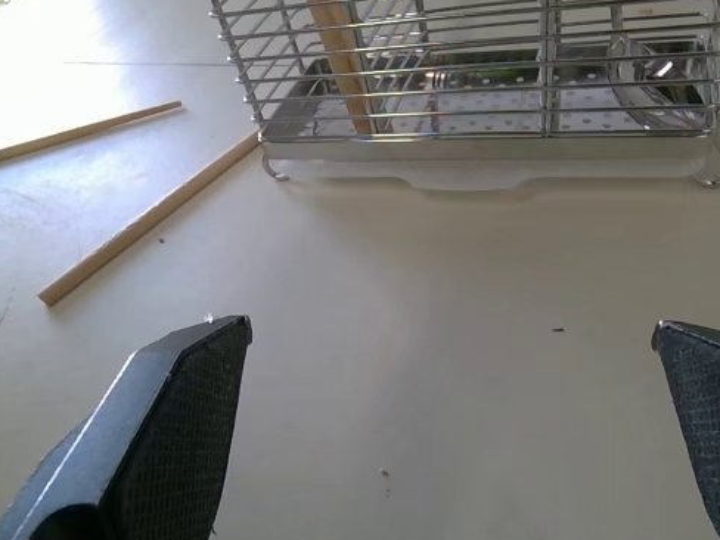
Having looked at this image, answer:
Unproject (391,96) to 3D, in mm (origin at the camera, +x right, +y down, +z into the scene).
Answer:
(16, -88, 299)

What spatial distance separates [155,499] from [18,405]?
0.21 m

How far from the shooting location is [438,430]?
0.18 m

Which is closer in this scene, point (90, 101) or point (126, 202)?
point (126, 202)

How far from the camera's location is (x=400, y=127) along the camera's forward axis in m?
0.31

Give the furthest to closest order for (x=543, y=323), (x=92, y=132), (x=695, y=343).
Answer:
(x=92, y=132) → (x=543, y=323) → (x=695, y=343)

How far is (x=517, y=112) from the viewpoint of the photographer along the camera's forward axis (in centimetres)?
27.9

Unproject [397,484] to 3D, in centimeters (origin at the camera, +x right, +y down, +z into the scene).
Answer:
(1.1, 6.4, 17.1)

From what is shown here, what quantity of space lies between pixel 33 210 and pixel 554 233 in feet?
0.99

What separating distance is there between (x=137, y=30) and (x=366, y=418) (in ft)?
1.66

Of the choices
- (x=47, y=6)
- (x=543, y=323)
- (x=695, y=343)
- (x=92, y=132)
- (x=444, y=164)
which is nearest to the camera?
(x=695, y=343)

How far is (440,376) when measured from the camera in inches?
7.72

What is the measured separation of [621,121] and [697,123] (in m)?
0.03

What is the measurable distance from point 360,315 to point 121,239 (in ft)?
0.50

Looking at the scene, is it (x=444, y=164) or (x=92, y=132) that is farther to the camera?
(x=92, y=132)

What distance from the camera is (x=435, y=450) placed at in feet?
0.58

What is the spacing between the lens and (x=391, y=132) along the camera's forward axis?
0.31m

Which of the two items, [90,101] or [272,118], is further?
[90,101]

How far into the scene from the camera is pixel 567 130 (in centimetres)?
26.6

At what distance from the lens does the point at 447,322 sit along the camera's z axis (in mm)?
214

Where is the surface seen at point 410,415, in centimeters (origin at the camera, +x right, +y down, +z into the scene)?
(1.7, 4.8, 18.8)

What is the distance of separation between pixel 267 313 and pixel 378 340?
0.05 meters

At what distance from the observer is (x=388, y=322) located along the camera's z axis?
0.727 ft
